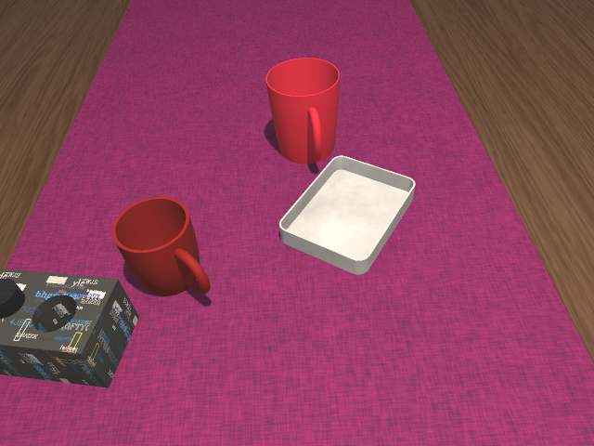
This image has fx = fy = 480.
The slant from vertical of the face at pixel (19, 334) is 90°.
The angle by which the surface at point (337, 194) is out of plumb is 90°.
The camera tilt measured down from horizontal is 47°.
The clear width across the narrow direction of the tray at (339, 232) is 0.11 meters.
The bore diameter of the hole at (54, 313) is 0.04 meters.
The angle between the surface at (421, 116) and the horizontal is 0°.
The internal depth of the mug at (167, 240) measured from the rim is 0.07 meters.
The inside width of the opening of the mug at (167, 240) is 0.07 meters.
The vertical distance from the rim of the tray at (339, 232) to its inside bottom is 0.02 meters.
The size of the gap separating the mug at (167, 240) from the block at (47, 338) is 0.02 meters.
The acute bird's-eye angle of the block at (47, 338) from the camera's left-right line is 9°.
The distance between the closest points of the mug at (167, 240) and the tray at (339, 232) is 0.09 meters.
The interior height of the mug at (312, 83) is 0.10 meters.
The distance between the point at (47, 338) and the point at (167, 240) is 0.16 meters.
